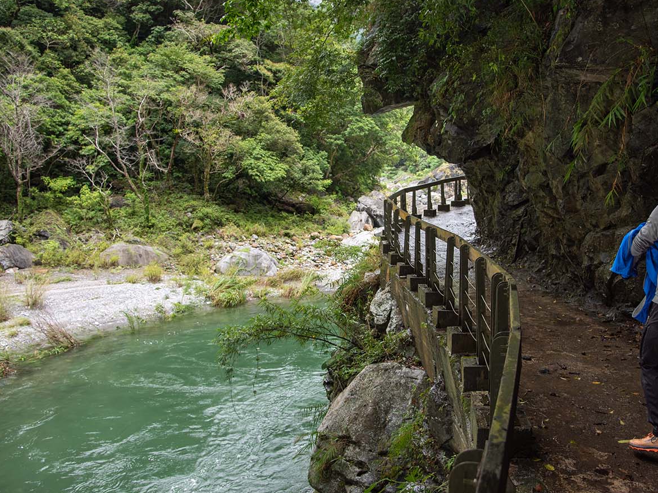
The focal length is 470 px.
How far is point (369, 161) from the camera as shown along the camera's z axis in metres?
32.8

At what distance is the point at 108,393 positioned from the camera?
11.0 meters

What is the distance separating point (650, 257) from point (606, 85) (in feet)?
9.71

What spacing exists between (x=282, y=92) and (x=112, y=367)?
28.0 ft

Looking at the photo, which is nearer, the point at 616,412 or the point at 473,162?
the point at 616,412

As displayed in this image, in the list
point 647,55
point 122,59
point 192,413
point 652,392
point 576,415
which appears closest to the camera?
point 652,392

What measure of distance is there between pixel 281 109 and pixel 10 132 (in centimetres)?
1387

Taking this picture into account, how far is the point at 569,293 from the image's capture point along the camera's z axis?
7.33 metres

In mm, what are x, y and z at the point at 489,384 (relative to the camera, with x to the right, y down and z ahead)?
(1167, 1002, 3338)

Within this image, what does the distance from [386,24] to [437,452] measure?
9336mm

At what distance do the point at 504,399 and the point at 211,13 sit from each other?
3707cm

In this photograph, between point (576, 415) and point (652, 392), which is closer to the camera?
point (652, 392)

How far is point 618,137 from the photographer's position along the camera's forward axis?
5.74m

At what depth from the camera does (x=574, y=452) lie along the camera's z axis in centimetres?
324

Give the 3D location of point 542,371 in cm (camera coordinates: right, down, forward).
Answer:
(216, 126, 460)

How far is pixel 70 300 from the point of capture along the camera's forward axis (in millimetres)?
16385

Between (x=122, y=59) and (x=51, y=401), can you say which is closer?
(x=51, y=401)

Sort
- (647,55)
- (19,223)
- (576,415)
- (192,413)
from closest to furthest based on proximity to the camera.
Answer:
(576,415) → (647,55) → (192,413) → (19,223)

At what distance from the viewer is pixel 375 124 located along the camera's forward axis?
31703 millimetres

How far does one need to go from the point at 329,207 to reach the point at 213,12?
659 inches

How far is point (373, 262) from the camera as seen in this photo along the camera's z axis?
11.9 m

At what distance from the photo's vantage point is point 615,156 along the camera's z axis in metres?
5.77

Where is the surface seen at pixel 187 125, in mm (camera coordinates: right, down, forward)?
(-7459, -6421, 25520)
